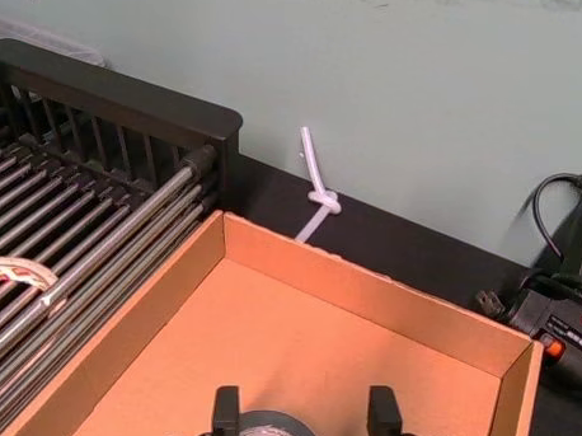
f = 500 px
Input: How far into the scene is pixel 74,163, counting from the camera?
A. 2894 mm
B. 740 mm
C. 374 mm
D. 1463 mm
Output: C
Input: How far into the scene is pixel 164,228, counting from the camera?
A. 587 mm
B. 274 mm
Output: B
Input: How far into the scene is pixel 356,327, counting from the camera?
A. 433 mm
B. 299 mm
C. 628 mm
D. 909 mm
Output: B
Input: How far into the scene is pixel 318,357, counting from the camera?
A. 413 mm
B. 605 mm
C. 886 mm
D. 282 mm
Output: D
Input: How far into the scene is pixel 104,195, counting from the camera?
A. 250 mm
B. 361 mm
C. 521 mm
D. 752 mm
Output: B
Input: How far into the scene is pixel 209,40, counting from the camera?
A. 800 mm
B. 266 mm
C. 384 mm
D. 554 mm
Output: C
